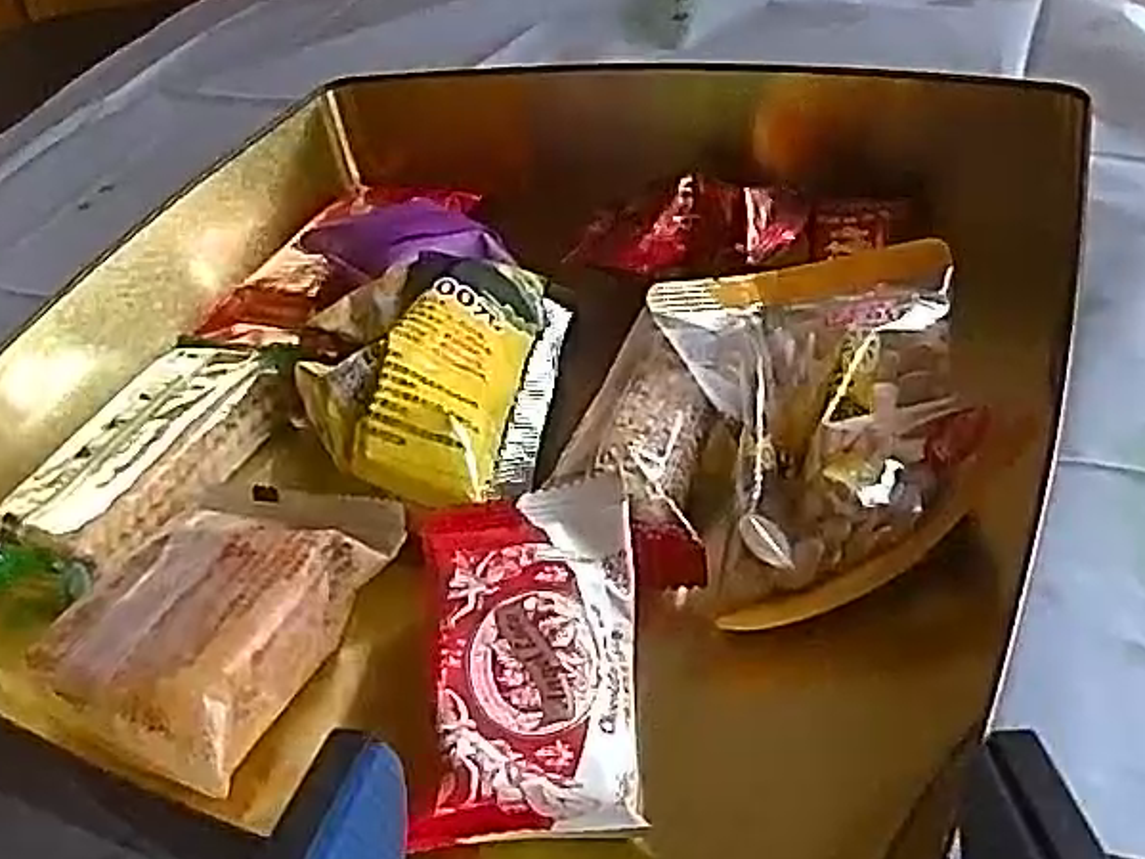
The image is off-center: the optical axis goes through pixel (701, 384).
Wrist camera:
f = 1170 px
> where is the red packet relative to the camera? answer as x, y, z in cm, using x right, y down, z forward.
(-2.7, 4.4, 21.9)
